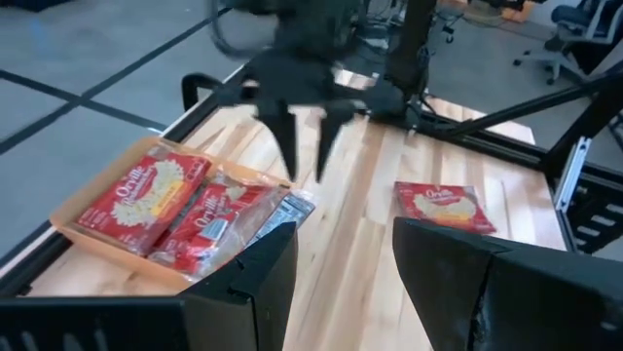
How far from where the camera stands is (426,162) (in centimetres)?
69.9

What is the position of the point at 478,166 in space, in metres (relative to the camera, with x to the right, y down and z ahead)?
(0.380, -0.029, 0.724)

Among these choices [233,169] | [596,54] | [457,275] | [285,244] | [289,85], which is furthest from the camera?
[596,54]

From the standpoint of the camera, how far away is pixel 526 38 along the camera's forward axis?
4611 millimetres

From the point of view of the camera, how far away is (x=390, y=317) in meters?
0.441

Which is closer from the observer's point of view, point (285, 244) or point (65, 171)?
point (285, 244)

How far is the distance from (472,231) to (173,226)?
0.484 meters

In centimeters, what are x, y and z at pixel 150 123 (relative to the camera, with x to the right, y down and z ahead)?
(-95.9, -32.4, 183.7)

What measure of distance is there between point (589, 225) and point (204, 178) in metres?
0.903

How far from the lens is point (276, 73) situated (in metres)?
0.291

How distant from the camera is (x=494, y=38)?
4464 mm

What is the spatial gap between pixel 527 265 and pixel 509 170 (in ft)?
2.619

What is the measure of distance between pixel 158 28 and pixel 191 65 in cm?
77.5

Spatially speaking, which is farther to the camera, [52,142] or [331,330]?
[52,142]

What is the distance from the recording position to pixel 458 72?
10.882 feet

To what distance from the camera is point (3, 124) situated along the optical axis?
1.585 meters

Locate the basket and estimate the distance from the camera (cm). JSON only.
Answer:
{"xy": [67, 212], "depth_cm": 40.0}

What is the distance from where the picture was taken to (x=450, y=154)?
2.416 feet
